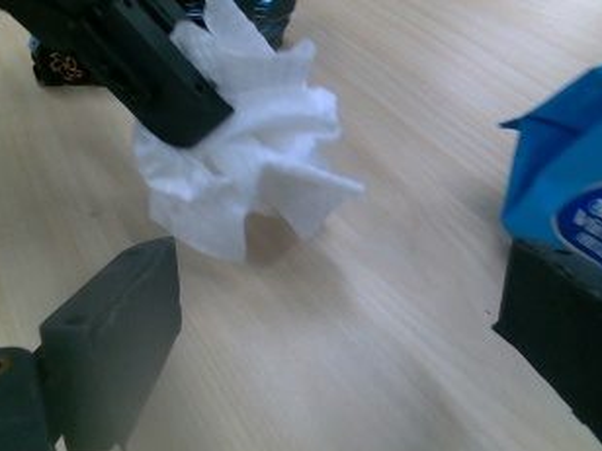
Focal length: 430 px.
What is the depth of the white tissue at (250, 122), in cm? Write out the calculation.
Actual span: about 6.2 cm
Edge pixels: (137, 158), (333, 97)
Span in the image = sqrt((333 - 137)^2 + (158 - 97)^2) = 205 px
Distance = focal length * actual span / span in the image = 430 * 6.2 / 205 = 13.0 cm
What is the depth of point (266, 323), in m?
0.147
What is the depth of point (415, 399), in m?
0.131
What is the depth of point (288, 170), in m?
0.124
